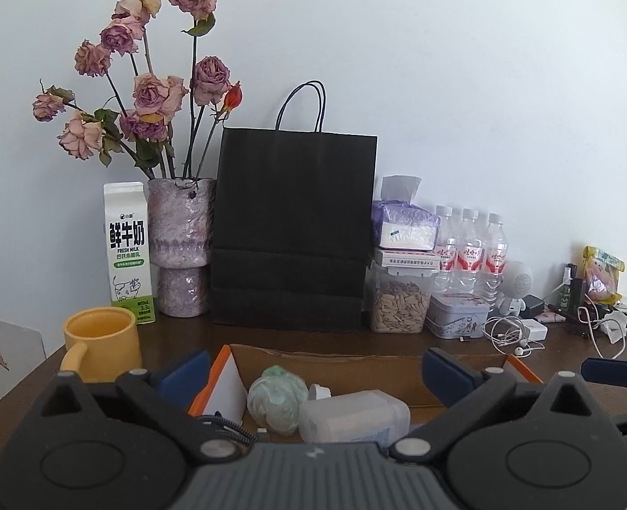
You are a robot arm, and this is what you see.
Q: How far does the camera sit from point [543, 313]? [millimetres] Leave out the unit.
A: 647
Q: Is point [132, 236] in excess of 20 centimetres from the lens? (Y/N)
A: Y
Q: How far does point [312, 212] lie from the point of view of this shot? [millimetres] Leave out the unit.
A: 524
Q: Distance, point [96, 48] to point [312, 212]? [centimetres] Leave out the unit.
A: 46.2
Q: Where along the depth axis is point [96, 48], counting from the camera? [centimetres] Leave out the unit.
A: 37.1
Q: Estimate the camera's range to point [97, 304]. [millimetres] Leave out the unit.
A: 650
